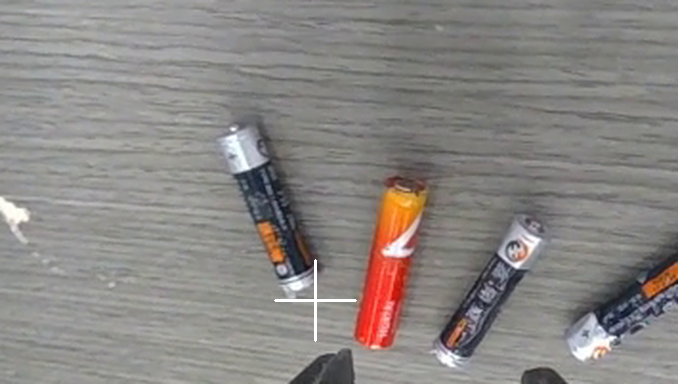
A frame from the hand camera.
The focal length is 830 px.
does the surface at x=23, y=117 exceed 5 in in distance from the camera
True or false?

True

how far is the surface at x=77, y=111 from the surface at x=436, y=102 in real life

Approx. 3.7 in

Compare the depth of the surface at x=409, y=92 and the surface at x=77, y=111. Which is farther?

The surface at x=77, y=111

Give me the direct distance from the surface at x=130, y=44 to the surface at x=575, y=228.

Approx. 4.6 in

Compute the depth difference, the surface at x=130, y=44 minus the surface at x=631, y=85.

Approx. 1.6 in

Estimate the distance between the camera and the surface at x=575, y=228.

Approx. 7.4 in

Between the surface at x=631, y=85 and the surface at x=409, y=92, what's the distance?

Approx. 1.9 in

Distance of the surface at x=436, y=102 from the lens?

Approx. 7.5 in

